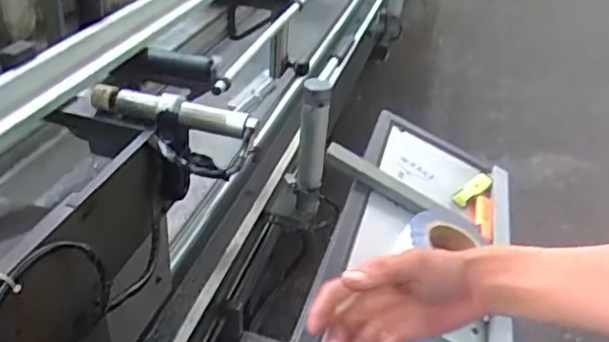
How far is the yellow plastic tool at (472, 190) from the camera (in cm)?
95.2
